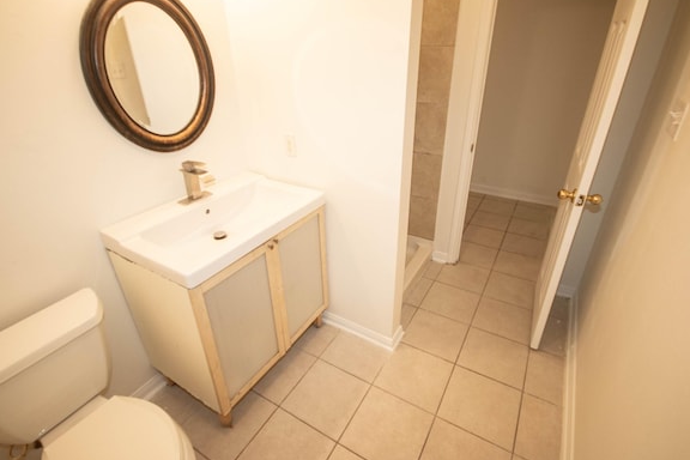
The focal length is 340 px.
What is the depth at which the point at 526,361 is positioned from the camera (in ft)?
5.72

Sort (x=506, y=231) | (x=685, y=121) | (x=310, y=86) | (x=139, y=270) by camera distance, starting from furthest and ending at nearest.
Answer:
(x=506, y=231)
(x=310, y=86)
(x=139, y=270)
(x=685, y=121)

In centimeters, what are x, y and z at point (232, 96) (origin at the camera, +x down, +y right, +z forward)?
(-67, -56, 165)

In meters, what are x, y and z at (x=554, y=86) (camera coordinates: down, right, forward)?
(-1.25, 1.83, 2.91)

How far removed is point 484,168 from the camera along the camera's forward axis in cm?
351

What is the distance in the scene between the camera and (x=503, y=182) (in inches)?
137

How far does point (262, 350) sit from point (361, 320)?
1.91ft

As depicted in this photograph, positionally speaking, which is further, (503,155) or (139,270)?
(503,155)

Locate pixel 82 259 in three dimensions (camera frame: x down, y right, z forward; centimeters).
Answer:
(11, -97, 124)

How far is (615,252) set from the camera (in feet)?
4.42

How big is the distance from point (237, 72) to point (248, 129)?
274 mm

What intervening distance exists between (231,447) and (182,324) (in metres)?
0.61

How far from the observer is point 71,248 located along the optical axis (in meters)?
1.20

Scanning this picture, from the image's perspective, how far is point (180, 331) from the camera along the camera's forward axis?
1.26m

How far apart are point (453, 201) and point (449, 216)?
12 centimetres

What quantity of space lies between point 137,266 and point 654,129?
1.99 m

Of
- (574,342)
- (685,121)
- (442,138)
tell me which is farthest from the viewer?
(442,138)

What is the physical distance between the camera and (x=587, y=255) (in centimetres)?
197

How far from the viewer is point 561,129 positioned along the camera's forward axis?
3014 mm

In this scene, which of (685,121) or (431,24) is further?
(431,24)

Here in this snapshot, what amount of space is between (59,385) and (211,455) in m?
0.64

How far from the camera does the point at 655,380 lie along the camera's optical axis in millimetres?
752

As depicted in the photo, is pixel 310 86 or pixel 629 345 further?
pixel 310 86
